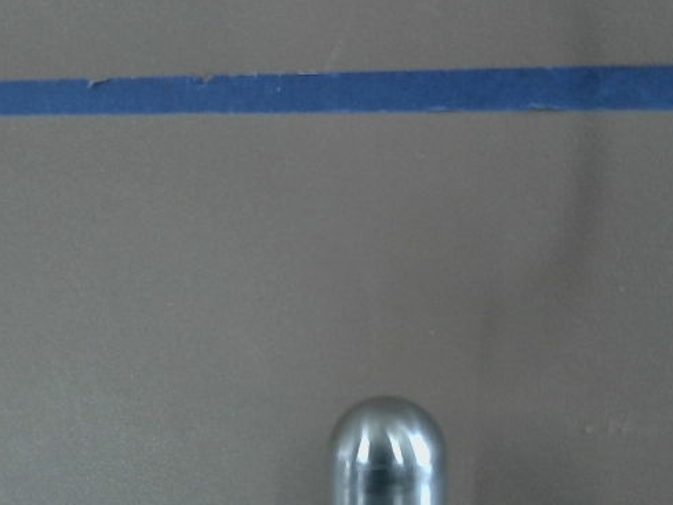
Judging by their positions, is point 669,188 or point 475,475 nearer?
point 669,188

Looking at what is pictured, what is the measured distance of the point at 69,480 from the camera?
7.88 inches

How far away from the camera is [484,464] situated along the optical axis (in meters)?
0.168

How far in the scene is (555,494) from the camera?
0.539 feet

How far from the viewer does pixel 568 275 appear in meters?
0.155

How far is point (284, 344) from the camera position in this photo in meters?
0.176

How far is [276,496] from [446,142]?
0.362 feet

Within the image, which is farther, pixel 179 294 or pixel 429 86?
pixel 179 294

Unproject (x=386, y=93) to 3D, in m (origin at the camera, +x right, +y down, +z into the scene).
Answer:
(0.012, -0.039, 0.158)

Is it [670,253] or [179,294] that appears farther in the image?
[179,294]

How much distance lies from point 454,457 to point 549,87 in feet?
0.317

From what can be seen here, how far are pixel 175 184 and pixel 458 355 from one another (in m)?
0.088

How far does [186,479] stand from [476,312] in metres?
0.100

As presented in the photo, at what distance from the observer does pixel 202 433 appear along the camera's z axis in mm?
187

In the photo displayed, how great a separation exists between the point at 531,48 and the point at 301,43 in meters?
0.055

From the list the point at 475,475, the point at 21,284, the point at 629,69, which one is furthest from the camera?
the point at 21,284

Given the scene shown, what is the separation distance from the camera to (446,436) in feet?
0.554

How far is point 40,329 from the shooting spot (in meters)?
0.194

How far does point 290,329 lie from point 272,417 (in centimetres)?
2.7

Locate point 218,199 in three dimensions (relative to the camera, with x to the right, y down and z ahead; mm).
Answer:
(-32, -14, 173)

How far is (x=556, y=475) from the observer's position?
6.44 inches

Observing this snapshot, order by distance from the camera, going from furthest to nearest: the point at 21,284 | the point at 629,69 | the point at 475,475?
the point at 21,284
the point at 475,475
the point at 629,69

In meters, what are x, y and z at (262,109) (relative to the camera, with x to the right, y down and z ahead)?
(-0.019, -0.037, 0.167)
